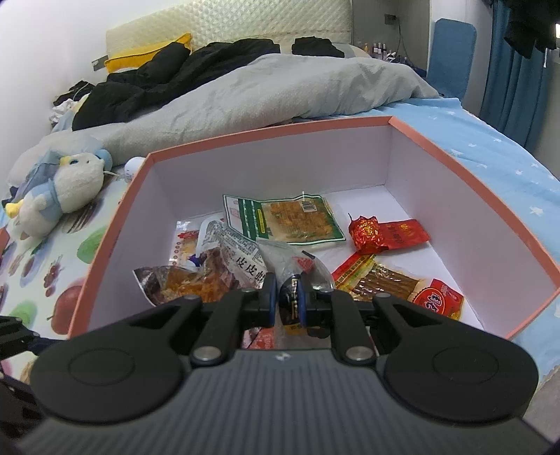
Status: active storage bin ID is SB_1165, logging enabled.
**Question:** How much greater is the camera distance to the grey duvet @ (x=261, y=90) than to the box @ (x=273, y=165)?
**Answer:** 21.2 cm.

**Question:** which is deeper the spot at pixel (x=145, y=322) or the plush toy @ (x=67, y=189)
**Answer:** The plush toy @ (x=67, y=189).

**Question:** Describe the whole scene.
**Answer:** A black robotic gripper reaches over a large open box with a pale interior, which holds several snack-like packets in clear, red, brown and green wrapping. Behind the box is a bed with rumpled grey bedding, dark cloth and a yellow item near the headboard. A plush toy lies on the left, and a blue curtain hangs on the right.

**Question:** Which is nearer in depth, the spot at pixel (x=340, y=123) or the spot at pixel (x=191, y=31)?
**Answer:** The spot at pixel (x=340, y=123).

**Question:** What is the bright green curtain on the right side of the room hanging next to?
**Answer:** The curtain on the right is blue, not bright green, and it hangs beside a pale wall.

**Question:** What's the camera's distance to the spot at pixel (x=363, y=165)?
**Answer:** 36.3 cm.

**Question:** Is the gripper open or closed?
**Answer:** The gripper's black fingers are close together, pinching a clear plastic package, so it is closed on something.

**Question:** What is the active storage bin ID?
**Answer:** The active storage bin ID is SB_1165.

